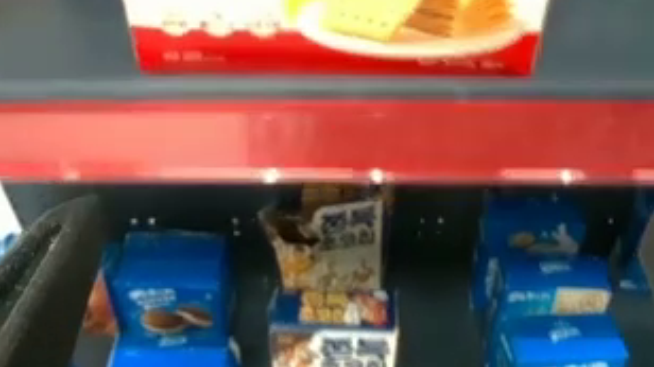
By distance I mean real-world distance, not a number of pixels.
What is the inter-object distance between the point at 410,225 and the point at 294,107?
0.490m

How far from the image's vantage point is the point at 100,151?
0.360 m

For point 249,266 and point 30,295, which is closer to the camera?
point 30,295

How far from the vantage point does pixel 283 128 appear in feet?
1.147

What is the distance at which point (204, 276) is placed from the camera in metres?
0.690

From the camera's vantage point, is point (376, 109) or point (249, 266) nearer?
point (376, 109)

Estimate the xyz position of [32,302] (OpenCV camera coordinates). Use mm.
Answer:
(-42, 17, 97)

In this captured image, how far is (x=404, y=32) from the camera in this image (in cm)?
34.1

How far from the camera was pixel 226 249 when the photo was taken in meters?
0.727

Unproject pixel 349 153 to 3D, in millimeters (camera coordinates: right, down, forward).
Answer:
(10, -14, 352)

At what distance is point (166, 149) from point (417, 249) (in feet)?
1.695

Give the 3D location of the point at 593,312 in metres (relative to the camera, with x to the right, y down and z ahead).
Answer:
(0.232, 0.114, 0.611)

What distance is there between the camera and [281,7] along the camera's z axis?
0.337 meters

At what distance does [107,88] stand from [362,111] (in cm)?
12.7

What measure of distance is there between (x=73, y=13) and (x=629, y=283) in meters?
0.613

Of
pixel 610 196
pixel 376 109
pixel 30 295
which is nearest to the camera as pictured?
pixel 30 295

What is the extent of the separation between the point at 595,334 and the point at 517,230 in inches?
5.24

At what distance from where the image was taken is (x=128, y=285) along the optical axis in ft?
2.260

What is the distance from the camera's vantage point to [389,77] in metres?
0.355

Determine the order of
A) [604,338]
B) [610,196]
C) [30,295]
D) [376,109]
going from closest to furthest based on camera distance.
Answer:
[30,295], [376,109], [604,338], [610,196]

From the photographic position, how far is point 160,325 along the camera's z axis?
71.9 centimetres

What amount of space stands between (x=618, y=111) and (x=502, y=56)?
0.061 m

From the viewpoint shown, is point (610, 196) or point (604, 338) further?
point (610, 196)
